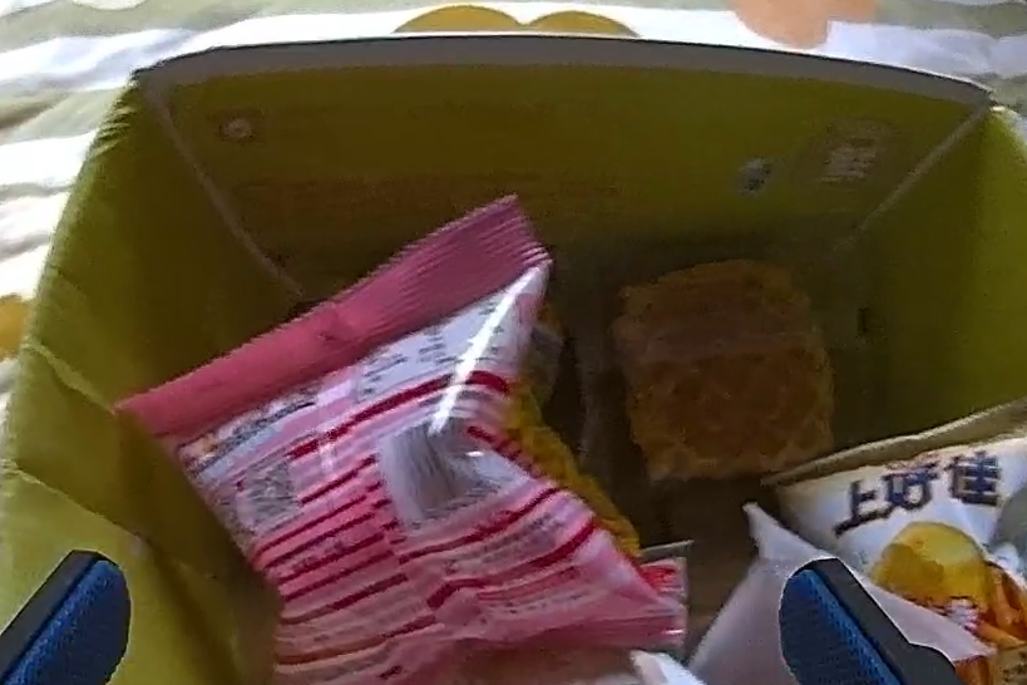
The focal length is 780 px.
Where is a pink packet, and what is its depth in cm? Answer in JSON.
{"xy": [335, 442], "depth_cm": 17.4}
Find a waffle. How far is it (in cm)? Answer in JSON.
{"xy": [725, 363], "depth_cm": 26.7}
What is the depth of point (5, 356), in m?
0.480
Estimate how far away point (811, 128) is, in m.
0.242
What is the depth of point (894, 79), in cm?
22.4
